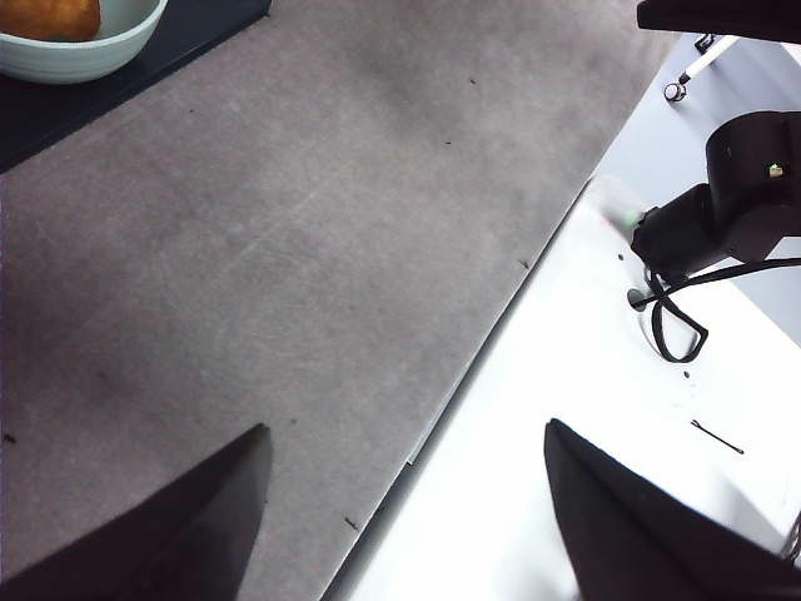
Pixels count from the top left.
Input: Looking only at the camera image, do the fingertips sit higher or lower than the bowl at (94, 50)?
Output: lower
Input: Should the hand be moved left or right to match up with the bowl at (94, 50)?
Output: left
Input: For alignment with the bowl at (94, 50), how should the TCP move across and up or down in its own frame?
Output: 14.7 cm left, 8.7 cm up
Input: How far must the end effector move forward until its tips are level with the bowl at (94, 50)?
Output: around 18.3 cm
